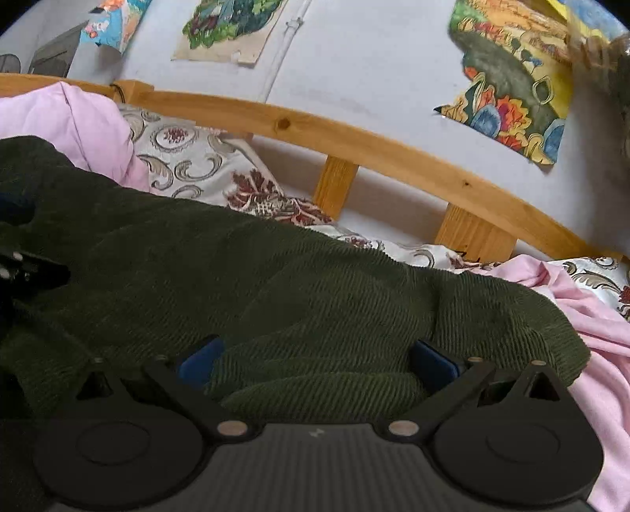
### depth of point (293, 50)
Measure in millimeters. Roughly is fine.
Roughly 429 mm.

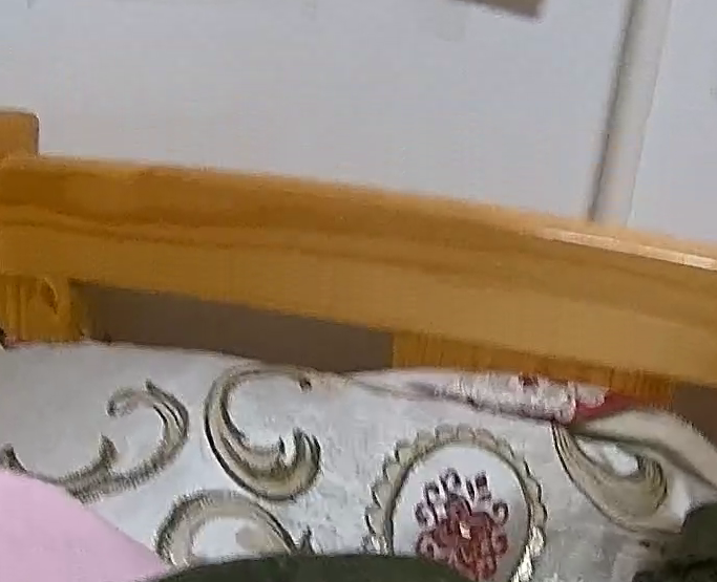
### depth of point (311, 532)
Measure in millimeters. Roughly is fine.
Roughly 237 mm.

